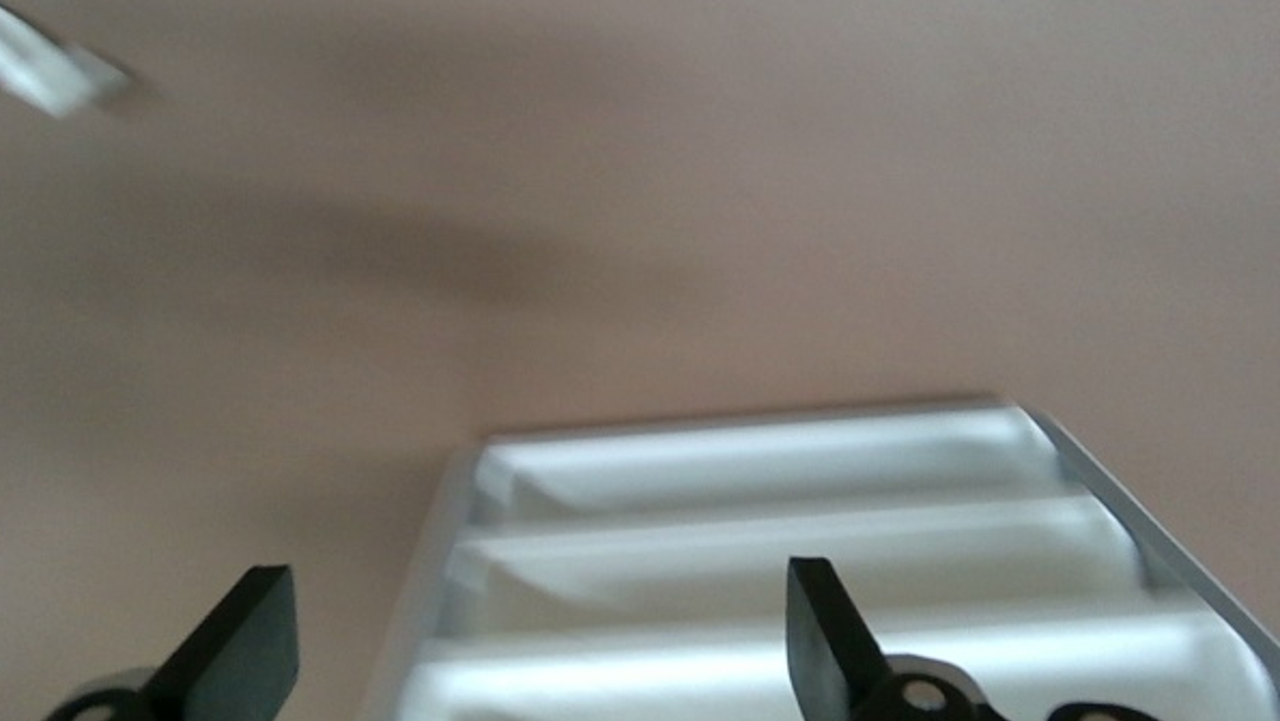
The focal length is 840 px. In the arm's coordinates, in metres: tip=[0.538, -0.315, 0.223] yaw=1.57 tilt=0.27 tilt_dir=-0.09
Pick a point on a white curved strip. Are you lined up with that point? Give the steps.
White curved strip: at (13, 48)
Going straight down, the gripper lands at: (585, 225)
Gap right in the image ≈ -0.232 m
Gap up in the image ≈ 0.084 m
Image right, in the arm's axes = (cos(yaw), sin(yaw)) = (cos(1.57), sin(1.57)) = (0.001, 1.000)
Image up, in the arm's axes = (-sin(yaw), cos(yaw)) = (-1.000, 0.001)
Move = gap right × image right + gap up × image up = -0.232 × (0.001, 1.000) + 0.084 × (-1.000, 0.001) = (-0.084, -0.232) m
Target = tip + move = (0.538, -0.315) + (-0.084, -0.232) = (0.454, -0.547) m
Distance to move = √((-0.084)² + (-0.232)²) = 0.247 m
Lined up (within 0.02 m)? 0.247 ≥ 0.02, so no
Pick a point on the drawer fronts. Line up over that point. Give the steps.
Drawer fronts: at (762, 569)
Going straight down, the gripper lands at: (585, 225)
Gap right in the image ≈ 0.070 m
Gap up in the image ≈ -0.114 m
Image right, in the arm's axes = (cos(yaw), sin(yaw)) = (cos(1.57), sin(1.57)) = (0.001, 1.000)
Image up, in the arm's axes = (-sin(yaw), cos(yaw)) = (-1.000, 0.001)
Move = gap right × image right + gap up × image up = 0.070 × (0.001, 1.000) + (-0.114) × (-1.000, 0.001) = (0.114, 0.070) m
Target = tip + move = (0.538, -0.315) + (0.114, 0.070) = (0.652, -0.245) m
Distance to move = √(0.114² + 0.070²) = 0.134 m
Lined up before the move (within 0.02 m)? 0.134 ≥ 0.02, so no
